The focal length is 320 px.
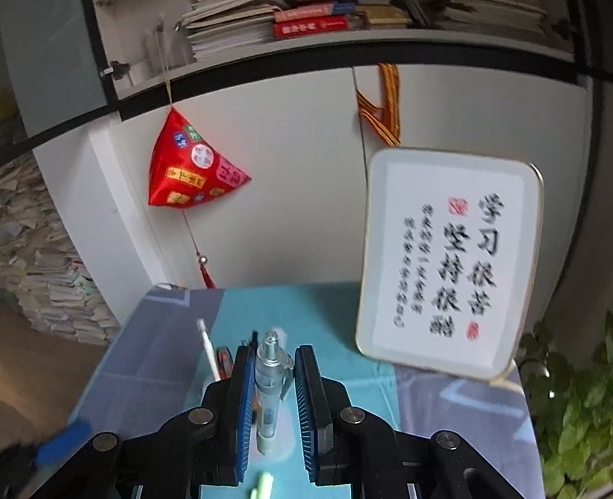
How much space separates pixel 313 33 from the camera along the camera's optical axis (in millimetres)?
474

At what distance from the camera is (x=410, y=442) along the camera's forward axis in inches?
2.77

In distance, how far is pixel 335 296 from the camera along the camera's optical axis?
0.466 metres

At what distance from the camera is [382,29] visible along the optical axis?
0.493 m

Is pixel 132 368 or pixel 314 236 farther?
pixel 314 236

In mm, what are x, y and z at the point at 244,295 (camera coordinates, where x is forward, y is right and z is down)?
(497, -100, 74)

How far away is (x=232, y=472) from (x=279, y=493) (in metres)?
0.249

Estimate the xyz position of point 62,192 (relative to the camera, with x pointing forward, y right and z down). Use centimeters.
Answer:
(61.2, -60.5, -15.8)

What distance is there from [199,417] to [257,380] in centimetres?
4.3

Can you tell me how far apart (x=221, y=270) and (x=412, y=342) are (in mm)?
545

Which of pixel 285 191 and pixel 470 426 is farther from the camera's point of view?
pixel 285 191

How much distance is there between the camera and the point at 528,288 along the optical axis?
272mm

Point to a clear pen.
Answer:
[269, 385]

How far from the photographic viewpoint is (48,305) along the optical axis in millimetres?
1065

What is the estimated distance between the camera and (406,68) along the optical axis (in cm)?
47.5

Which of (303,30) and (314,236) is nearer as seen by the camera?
(303,30)

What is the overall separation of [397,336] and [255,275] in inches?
18.80

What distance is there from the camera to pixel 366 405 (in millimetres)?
309
